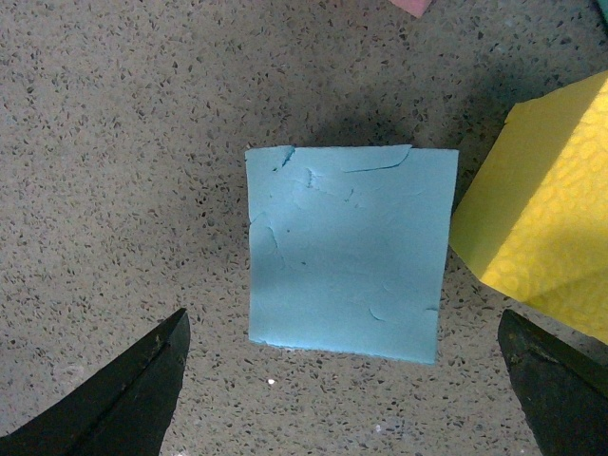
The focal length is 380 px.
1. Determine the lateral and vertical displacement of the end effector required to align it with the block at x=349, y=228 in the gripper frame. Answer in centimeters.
right 0.4 centimeters, up 2.1 centimeters
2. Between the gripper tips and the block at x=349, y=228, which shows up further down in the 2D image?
the gripper tips
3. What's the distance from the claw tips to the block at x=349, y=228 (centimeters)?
2.4 centimeters
